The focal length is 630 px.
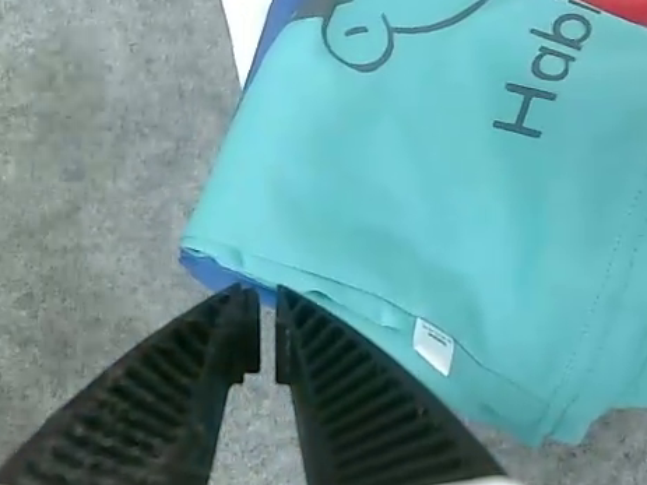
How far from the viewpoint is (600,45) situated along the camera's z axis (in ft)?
0.708

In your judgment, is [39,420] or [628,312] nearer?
[628,312]

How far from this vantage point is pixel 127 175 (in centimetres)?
28.1

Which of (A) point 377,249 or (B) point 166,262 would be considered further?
(B) point 166,262

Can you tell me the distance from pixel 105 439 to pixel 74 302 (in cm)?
21.1

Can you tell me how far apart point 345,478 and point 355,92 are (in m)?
0.159

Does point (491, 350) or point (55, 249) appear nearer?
point (491, 350)

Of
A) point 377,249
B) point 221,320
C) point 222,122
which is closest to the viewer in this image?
point 221,320

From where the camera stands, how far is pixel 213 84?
280 mm

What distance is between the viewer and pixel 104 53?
0.908 feet

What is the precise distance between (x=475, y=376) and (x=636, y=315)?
5.5 centimetres

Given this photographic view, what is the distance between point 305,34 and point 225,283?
93mm

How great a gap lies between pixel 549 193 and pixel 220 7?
16.3 centimetres

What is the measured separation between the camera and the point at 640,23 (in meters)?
0.235

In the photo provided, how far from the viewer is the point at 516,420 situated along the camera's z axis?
0.717 feet

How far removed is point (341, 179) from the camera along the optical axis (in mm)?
213

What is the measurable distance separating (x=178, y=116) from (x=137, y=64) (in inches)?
1.14

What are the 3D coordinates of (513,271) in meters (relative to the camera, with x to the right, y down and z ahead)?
(0.064, 0.010, 0.218)

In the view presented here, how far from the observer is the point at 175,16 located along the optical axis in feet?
0.910

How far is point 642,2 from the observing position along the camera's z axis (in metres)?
0.236

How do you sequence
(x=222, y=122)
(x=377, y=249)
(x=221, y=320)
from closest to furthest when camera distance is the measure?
(x=221, y=320) < (x=377, y=249) < (x=222, y=122)

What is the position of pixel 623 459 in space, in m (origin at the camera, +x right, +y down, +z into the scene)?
(0.140, 0.101, 0.307)

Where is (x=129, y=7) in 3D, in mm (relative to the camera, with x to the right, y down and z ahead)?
(-86, -104, 276)
